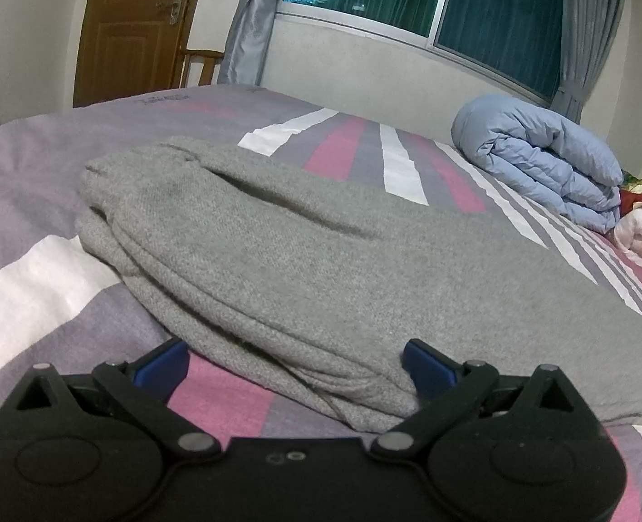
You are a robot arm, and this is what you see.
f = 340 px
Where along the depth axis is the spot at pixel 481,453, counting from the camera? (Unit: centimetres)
It's roughly 5.2 centimetres from the lens.
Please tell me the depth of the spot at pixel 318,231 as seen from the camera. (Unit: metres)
It's about 0.211 metres away.
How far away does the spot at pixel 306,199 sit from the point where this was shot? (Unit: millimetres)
223 millimetres from the camera.
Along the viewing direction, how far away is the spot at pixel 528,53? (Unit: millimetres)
I'd say 1331 millimetres.
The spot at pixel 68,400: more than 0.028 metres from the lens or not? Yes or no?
yes
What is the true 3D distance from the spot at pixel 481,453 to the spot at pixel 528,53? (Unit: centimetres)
Approximately 206.4 centimetres.
